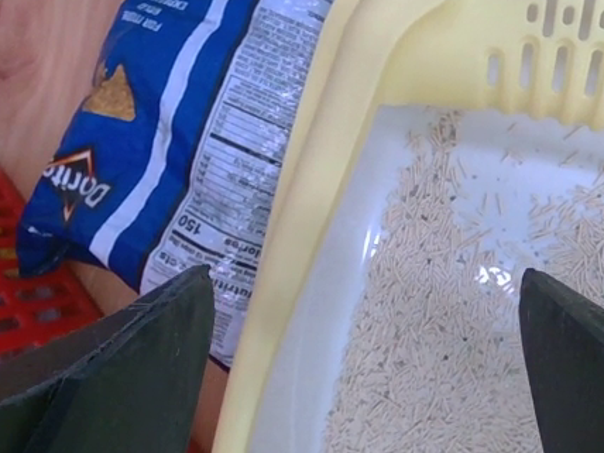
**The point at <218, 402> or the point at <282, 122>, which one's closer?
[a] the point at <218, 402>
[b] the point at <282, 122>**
b

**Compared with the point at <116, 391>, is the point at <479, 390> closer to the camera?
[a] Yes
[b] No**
b

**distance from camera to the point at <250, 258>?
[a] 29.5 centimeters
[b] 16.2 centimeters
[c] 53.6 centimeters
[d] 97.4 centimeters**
a

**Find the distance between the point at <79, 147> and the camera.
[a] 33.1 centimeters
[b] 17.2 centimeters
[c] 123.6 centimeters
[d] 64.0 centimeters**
a

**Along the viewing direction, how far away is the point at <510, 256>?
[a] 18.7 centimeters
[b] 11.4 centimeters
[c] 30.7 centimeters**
c

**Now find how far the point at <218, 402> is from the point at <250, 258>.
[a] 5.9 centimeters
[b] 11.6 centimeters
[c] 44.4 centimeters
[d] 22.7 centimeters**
b

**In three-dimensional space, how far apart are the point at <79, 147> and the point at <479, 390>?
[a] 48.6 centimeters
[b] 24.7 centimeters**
b

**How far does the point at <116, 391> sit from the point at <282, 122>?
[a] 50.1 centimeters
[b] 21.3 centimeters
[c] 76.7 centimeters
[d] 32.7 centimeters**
b

